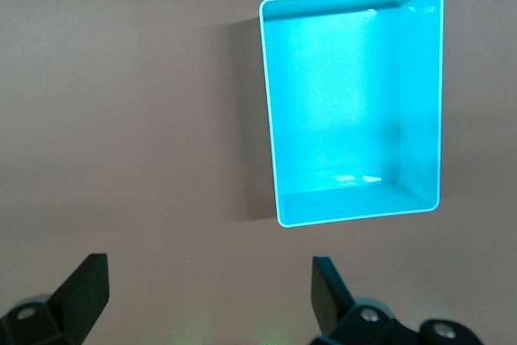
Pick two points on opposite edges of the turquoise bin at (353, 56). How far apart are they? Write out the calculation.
Actual size ≈ 25.1 cm
Edge pixels: (268, 111), (440, 97)
Size in the image = √((440 − 268)² + (111 − 97)²) = 173 px
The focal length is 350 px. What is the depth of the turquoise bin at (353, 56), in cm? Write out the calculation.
Distance from the camera = focal length × actual size / size in the image = 350 × 25.1 / 173 = 50.8 cm
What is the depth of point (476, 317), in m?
0.670
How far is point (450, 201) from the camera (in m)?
0.620
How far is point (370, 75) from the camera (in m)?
0.570
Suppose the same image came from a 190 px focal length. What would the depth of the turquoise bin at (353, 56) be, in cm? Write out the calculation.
Distance from the camera = focal length × actual size / size in the image = 190 × 25.1 / 173 = 27.6 cm
